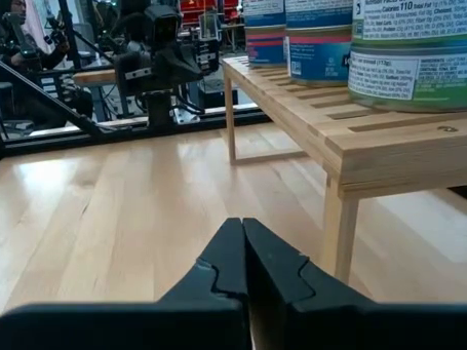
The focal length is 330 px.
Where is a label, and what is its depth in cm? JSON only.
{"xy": [318, 61], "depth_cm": 27.8}
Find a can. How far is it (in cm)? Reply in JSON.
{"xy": [437, 80], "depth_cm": 18.4}
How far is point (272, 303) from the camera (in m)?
0.071
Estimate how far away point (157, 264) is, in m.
0.359
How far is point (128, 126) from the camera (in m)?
0.760
